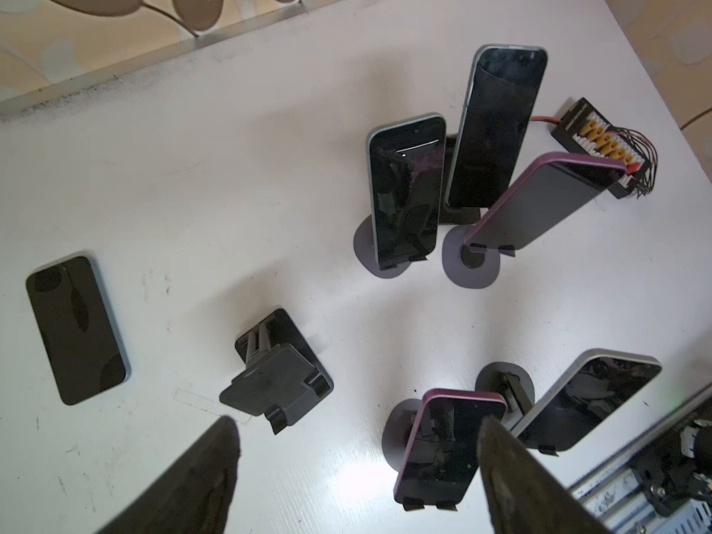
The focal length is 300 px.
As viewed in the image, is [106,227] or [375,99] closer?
[106,227]

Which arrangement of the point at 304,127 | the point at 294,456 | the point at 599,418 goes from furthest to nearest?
the point at 304,127, the point at 294,456, the point at 599,418

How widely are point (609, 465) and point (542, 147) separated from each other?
0.416m

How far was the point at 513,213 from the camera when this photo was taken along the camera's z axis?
0.280 meters

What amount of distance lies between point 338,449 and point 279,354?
0.177 meters

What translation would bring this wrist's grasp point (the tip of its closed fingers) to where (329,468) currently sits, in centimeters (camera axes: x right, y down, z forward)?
(-3.2, 17.1, 25.5)

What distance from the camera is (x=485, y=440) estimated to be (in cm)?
9.0

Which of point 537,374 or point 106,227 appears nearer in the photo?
point 106,227

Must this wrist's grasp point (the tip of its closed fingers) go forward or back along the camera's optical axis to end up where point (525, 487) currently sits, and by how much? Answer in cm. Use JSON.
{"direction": "back", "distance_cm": 2.7}

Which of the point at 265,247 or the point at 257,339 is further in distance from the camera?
the point at 265,247

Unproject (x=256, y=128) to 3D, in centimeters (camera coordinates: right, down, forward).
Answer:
(-13.4, -17.4, 40.2)

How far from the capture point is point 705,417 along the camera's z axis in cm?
39.3

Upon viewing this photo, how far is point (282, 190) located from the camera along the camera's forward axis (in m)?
0.394

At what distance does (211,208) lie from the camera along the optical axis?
381mm

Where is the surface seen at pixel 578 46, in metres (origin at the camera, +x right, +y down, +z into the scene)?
(0.361, -0.334, 0.476)

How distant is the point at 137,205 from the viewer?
14.66 inches

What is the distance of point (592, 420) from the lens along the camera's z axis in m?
0.291

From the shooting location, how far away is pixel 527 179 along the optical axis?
0.235 metres

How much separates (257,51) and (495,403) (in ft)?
1.627

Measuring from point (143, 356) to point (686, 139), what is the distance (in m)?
0.907

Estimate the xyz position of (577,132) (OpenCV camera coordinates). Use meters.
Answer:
(0.327, -0.187, 0.435)

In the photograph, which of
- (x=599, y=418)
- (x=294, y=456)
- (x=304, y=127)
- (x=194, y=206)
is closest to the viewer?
(x=599, y=418)

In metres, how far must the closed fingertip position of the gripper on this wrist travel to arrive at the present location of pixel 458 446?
0.219

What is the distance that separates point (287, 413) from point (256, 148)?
310 millimetres

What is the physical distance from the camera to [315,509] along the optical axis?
1.126 ft

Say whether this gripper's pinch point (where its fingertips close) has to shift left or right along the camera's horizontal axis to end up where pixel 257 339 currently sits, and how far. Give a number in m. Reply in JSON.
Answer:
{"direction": "left", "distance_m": 0.114}

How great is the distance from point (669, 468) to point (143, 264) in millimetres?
697
